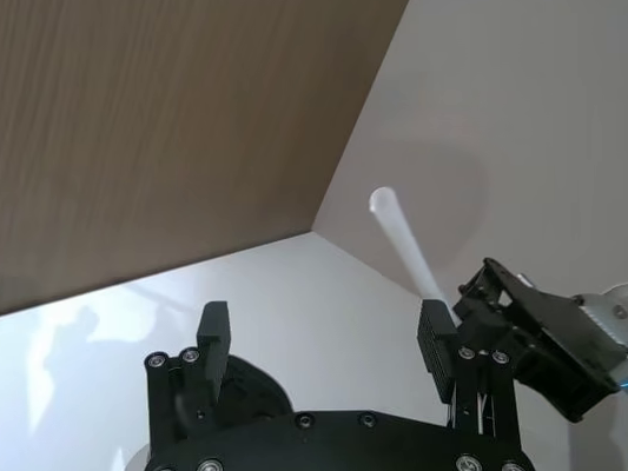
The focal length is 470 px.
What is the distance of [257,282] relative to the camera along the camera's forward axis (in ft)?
2.04

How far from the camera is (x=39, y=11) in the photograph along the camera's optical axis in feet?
0.96

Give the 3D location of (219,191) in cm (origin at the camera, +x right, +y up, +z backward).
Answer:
(-11.7, 5.5, -57.5)

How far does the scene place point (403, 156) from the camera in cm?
78.6

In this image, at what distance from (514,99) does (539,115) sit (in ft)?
0.14

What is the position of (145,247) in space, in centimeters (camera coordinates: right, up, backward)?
(-18.9, -1.4, -51.8)

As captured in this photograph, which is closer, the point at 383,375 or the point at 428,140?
the point at 383,375

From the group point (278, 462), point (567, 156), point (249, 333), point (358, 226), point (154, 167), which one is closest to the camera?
point (278, 462)

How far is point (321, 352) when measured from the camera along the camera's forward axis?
0.54 metres

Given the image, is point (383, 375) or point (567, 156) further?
point (567, 156)

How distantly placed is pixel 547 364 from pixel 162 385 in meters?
0.18

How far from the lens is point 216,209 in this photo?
59.2 cm

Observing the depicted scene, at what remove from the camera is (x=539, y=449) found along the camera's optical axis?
1.945ft

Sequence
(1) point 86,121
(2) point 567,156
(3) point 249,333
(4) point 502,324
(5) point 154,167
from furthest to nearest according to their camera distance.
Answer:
(2) point 567,156 > (3) point 249,333 > (5) point 154,167 > (1) point 86,121 > (4) point 502,324

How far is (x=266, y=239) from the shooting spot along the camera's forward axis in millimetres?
771

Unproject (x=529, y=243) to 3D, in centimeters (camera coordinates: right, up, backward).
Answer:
(33.0, -1.1, -71.1)

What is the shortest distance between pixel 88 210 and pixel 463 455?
1.289ft

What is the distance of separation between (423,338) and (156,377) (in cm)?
9.4

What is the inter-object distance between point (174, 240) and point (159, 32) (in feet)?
0.83

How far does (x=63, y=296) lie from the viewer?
1.480 ft

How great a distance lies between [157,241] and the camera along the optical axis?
52.7 cm

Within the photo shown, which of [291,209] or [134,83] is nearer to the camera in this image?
[134,83]

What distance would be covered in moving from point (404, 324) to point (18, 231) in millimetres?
520
